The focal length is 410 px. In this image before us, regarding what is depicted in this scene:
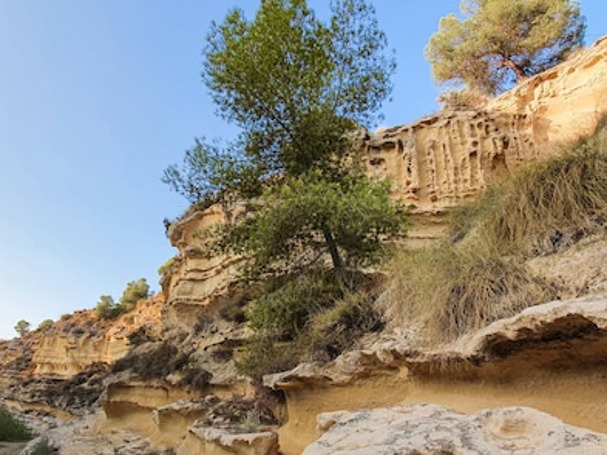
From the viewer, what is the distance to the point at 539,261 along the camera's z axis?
3.39 m

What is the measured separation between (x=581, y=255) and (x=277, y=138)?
548cm

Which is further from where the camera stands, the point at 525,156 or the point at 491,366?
the point at 525,156

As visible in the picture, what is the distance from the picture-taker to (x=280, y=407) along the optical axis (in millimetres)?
5865

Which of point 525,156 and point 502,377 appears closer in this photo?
point 502,377

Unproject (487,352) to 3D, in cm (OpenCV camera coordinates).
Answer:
(122, 85, 272)

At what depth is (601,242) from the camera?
3183 mm

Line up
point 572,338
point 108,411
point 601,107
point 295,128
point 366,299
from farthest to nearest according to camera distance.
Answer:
point 108,411, point 601,107, point 295,128, point 366,299, point 572,338

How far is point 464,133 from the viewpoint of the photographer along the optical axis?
13.1 metres

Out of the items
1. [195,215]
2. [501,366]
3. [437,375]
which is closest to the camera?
[501,366]

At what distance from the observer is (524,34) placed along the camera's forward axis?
1702 centimetres

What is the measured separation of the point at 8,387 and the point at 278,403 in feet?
76.5

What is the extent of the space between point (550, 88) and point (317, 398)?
41.3ft

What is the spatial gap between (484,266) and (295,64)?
17.3 feet

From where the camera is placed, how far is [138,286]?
108 ft

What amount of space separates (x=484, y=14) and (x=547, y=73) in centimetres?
585

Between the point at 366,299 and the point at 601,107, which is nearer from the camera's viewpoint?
the point at 366,299

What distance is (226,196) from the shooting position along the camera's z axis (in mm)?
7774

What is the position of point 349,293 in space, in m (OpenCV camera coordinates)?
(0.62, 0.94, 5.60)

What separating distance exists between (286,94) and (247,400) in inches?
213

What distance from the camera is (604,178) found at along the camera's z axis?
3.65 m

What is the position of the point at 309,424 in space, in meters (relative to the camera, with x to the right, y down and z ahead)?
(0.06, 2.41, 4.73)

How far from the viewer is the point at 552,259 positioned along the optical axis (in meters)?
3.34
